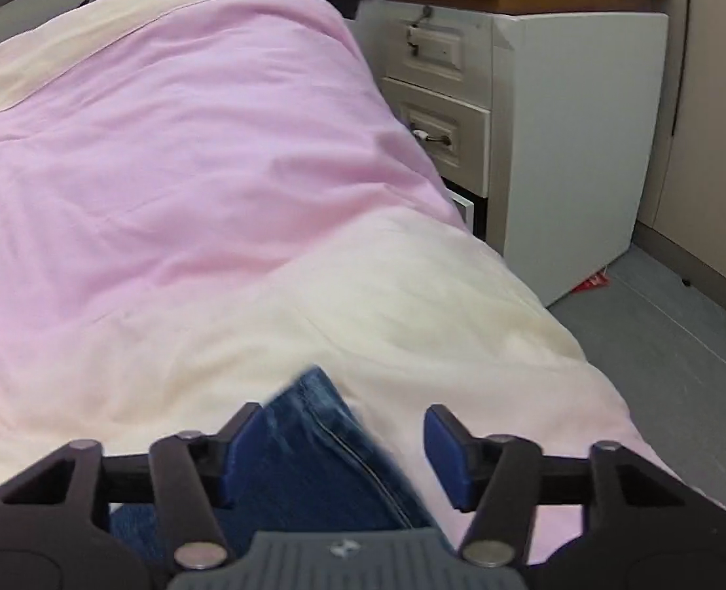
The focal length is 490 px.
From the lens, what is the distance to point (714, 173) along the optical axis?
968mm

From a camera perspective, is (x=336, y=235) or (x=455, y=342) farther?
(x=336, y=235)

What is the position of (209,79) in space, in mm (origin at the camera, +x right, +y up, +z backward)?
(-131, 186, -379)

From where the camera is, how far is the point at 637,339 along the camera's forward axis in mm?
1044

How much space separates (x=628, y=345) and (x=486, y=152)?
59.4cm

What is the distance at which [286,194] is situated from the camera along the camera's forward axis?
0.325m

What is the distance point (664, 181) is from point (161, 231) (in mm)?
1272

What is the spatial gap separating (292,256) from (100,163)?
0.616ft

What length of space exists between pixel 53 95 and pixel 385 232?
378 mm

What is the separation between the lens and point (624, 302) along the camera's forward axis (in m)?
1.135

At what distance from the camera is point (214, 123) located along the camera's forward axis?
354 mm

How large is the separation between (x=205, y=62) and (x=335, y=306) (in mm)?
284

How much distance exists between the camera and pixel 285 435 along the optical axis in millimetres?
188

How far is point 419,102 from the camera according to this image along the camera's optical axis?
89.5 cm

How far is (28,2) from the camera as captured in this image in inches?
19.84

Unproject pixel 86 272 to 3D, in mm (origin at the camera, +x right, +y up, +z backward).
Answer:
(-195, 16, -309)

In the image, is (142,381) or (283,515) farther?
(142,381)

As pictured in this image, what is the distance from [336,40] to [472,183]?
0.488m

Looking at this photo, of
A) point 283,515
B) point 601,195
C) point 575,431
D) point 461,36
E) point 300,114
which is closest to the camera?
point 283,515

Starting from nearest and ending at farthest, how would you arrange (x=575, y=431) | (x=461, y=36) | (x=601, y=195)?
1. (x=575, y=431)
2. (x=461, y=36)
3. (x=601, y=195)

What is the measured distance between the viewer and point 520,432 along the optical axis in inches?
9.11

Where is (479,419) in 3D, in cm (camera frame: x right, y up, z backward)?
(5.7, -6.0, -22.8)

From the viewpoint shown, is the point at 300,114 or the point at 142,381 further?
the point at 300,114
